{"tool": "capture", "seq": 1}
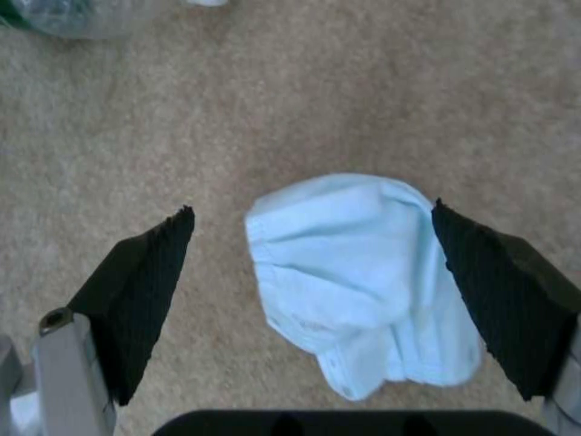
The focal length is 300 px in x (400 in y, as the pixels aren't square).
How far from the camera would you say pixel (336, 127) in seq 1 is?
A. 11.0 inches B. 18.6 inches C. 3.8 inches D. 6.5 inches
D.

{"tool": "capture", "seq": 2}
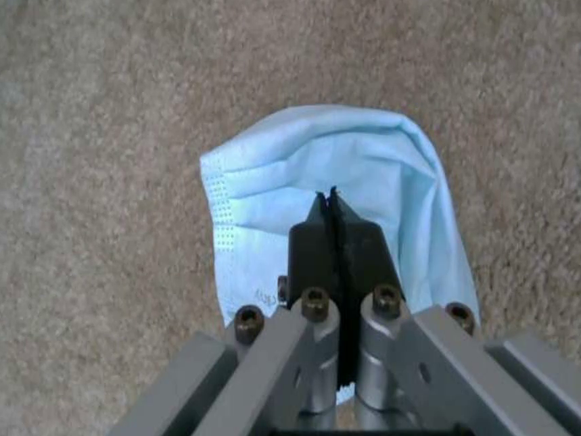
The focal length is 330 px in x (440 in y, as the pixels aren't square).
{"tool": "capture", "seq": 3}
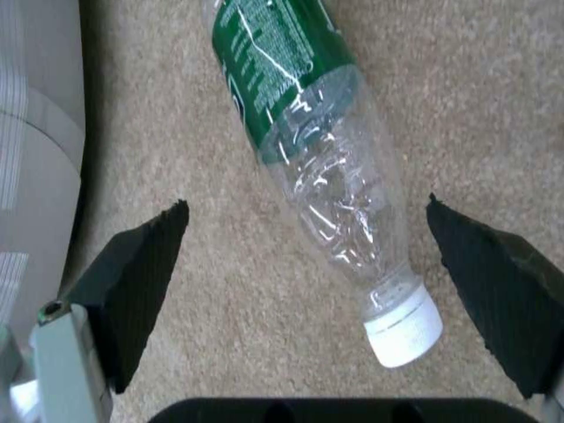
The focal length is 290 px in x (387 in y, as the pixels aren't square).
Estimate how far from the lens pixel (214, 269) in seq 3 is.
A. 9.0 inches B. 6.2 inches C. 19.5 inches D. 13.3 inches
A.

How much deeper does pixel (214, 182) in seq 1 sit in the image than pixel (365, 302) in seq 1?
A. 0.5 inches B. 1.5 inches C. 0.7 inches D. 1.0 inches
B.

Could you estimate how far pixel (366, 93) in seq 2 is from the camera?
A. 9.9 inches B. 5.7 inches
B.

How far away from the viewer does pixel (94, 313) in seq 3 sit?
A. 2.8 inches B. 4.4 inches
A.

